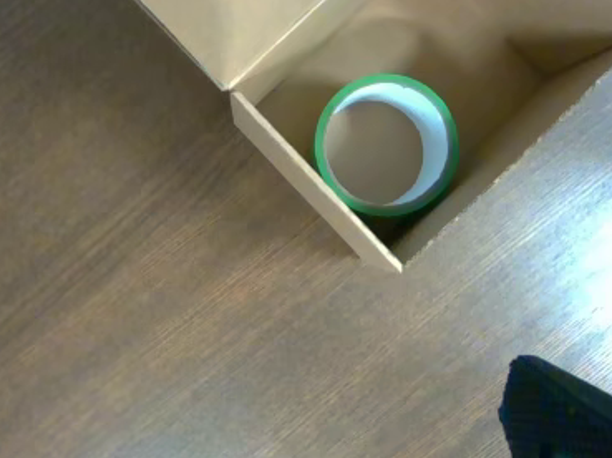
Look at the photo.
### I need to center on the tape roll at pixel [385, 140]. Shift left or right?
Going by the photo, right.

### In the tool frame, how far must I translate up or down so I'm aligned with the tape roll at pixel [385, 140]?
It's 2.5 in down in the gripper's frame.

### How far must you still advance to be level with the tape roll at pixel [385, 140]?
11.6 in along the approach axis.

